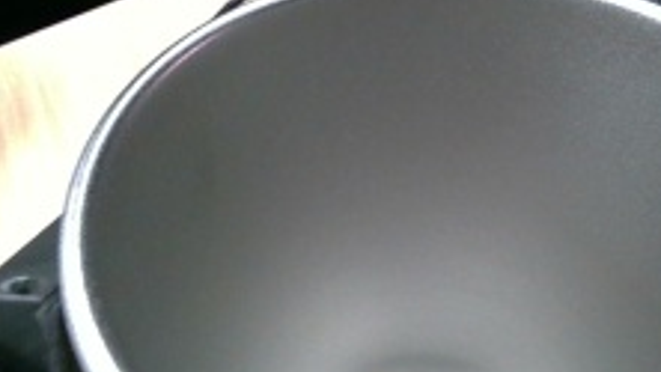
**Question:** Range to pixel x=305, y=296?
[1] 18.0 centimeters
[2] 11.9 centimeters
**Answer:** [2] 11.9 centimeters

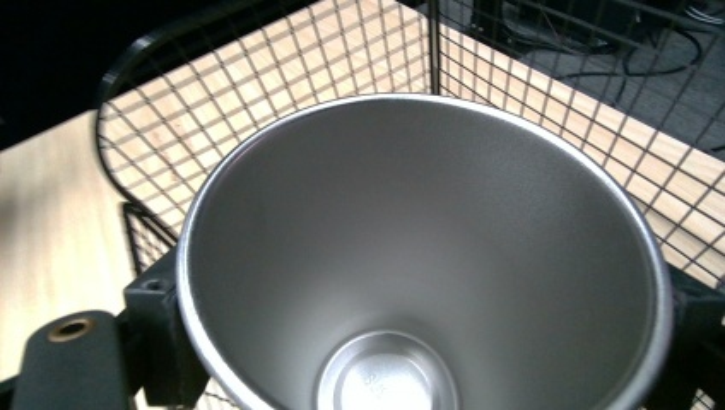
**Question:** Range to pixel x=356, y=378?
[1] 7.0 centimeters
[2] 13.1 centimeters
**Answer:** [2] 13.1 centimeters

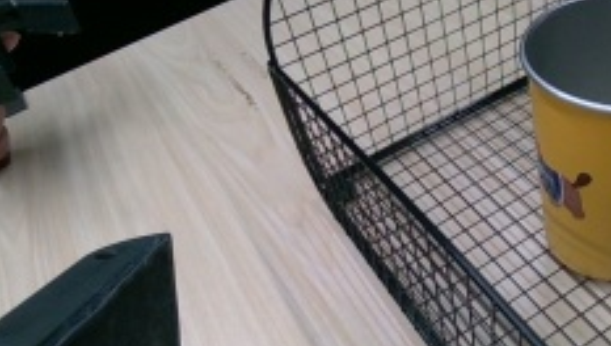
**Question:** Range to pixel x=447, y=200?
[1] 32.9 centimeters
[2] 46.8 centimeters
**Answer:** [1] 32.9 centimeters

